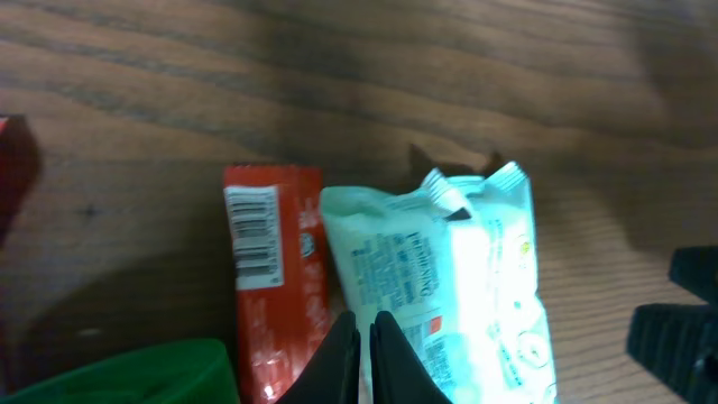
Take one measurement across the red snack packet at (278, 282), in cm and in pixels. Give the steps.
Physical size ≈ 2.8 cm
Endpoints: (236, 285), (324, 279)
Size in pixels = √((324 - 236)² + (285 - 279)²) = 88 px
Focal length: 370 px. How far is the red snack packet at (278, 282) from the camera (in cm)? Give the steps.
Depth = focal length × physical size / size in pixels = 370 × 2.8 / 88 = 11.8 cm
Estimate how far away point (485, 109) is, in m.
0.162
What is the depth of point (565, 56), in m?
0.181
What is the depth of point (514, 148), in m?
0.164
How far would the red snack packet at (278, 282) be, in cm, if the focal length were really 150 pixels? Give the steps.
Depth = focal length × physical size / size in pixels = 150 × 2.8 / 88 = 4.8 cm
